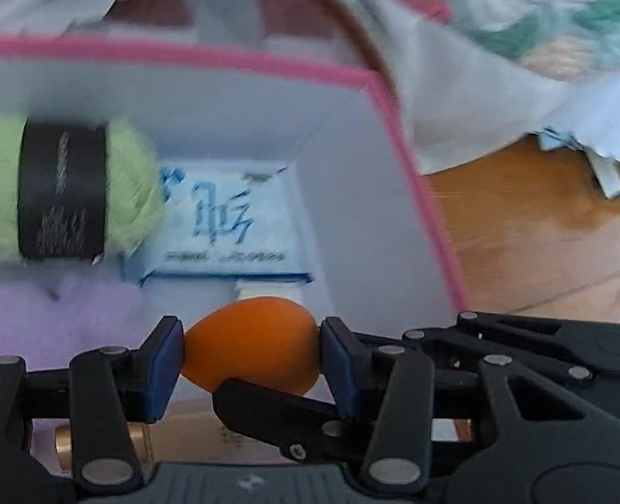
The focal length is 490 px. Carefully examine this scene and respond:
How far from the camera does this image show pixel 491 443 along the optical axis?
0.071 meters

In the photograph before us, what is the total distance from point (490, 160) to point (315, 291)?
0.339 meters

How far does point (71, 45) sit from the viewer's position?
0.194 m

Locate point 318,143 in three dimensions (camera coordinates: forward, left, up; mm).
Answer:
(347, -7, 78)

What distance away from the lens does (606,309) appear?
23.71 inches

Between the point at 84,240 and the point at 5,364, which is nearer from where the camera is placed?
the point at 5,364

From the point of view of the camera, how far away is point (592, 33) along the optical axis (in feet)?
0.961

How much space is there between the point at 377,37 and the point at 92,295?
0.809 ft

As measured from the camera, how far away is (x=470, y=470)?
6.2 centimetres

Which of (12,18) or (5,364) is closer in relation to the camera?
(5,364)

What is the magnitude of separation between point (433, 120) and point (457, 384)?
0.320 m

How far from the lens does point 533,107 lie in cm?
38.2

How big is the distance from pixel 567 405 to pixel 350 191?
0.837 feet

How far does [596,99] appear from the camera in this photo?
53.8 centimetres

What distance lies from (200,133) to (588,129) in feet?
1.740

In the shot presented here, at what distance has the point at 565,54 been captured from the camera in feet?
1.047

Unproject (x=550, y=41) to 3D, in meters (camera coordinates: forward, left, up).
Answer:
(0.308, -0.183, 0.149)

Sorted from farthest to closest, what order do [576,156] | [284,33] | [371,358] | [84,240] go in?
[576,156], [284,33], [84,240], [371,358]

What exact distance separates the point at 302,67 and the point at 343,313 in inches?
6.56

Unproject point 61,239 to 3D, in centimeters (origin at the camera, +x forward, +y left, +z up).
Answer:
(20.7, 11.4, 0.5)

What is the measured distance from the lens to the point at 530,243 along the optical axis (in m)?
0.542

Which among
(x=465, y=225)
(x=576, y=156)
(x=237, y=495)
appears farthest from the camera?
(x=576, y=156)
